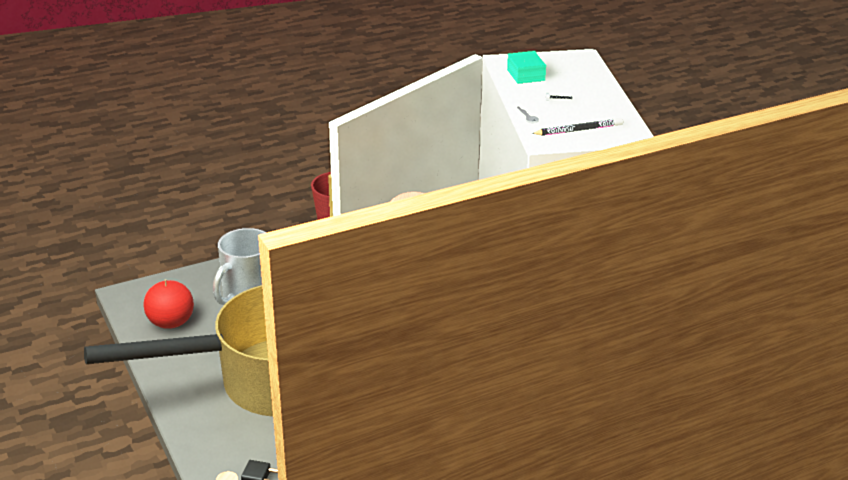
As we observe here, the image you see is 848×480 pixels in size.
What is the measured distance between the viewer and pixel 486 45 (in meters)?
4.305

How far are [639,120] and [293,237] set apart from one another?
86.9 centimetres

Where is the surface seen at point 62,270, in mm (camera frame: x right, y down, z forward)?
(-934, 79, 3092)

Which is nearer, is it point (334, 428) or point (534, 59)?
point (334, 428)

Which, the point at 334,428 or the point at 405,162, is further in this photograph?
the point at 405,162

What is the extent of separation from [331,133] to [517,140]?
1.195 feet

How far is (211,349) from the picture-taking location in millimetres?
1528

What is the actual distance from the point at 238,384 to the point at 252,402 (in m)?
0.030

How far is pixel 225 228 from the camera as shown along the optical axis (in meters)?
3.266

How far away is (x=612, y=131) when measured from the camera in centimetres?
154.8

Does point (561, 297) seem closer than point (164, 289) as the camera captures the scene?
Yes

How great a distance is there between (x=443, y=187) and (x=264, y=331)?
1.144ft

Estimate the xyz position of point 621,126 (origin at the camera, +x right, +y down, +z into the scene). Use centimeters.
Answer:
(25.8, -14.8, 156.0)

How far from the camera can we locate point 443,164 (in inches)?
69.63

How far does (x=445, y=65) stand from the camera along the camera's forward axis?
416.0cm

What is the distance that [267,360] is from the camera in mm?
1493

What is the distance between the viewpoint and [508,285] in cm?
90.9
